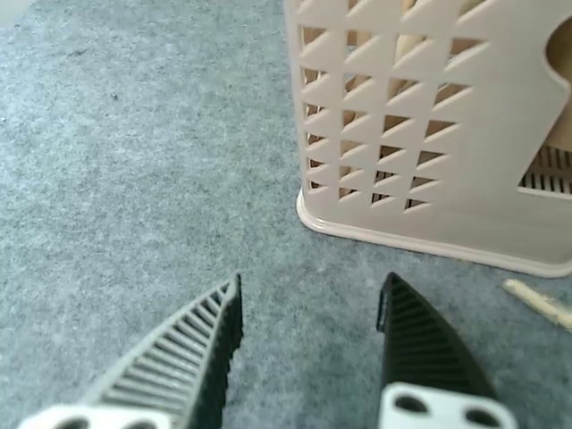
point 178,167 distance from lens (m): 0.23
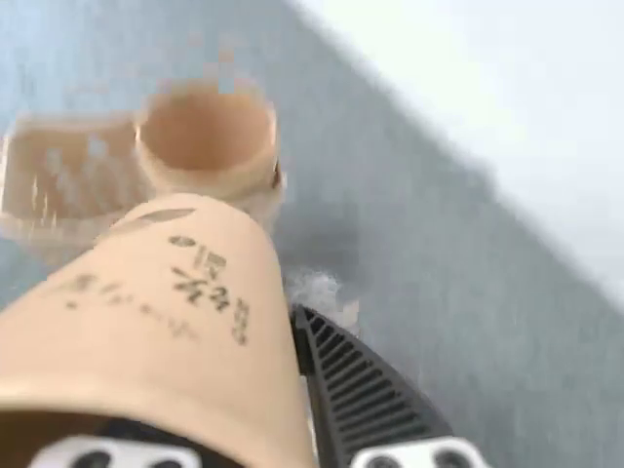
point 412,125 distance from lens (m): 0.50
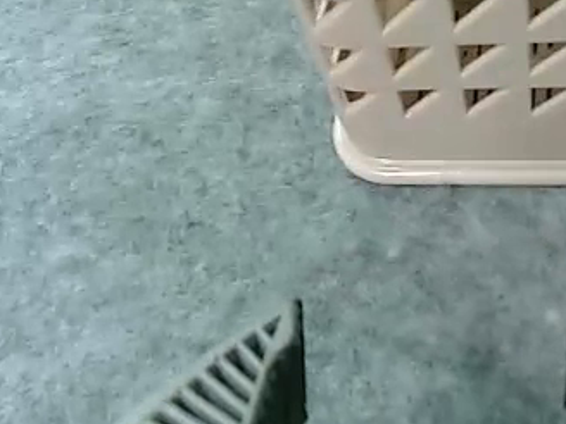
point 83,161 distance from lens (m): 0.23
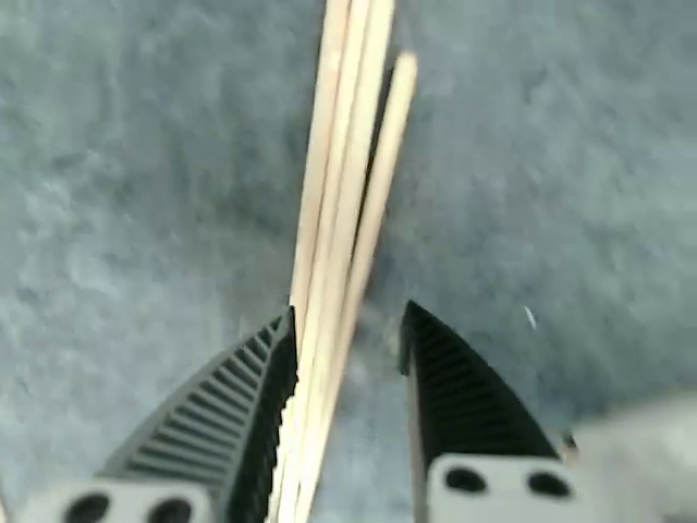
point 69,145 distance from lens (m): 0.15
